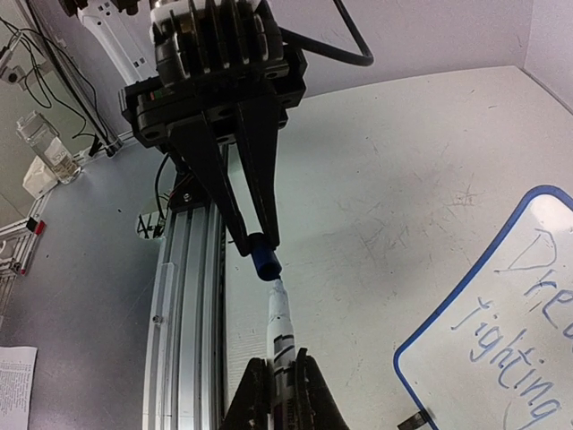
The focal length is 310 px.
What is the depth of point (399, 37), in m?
0.54
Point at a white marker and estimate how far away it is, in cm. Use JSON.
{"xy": [281, 351], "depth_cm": 9.4}
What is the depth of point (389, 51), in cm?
56.4
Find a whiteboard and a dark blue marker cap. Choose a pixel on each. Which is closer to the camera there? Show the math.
Whiteboard: at (486, 363), depth: about 17.0 cm
Dark blue marker cap: at (267, 266), depth: about 15.0 cm
Compare the depths: 15.0 < 17.0
Closer: dark blue marker cap
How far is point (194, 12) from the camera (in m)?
0.06
